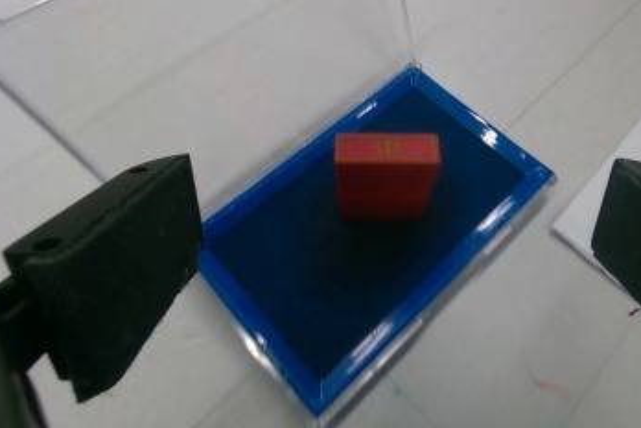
- Which would take more wrapping paper to cover completely, the small red stamp block located at [387, 163] or the blue tray located at [325, 281]?
- the blue tray
- If claim one is that the blue tray located at [325, 281] is narrower than the small red stamp block located at [387, 163] and claim two is that the blue tray located at [325, 281] is wider than the small red stamp block located at [387, 163], which is mistaken, claim one or claim two?
- claim one
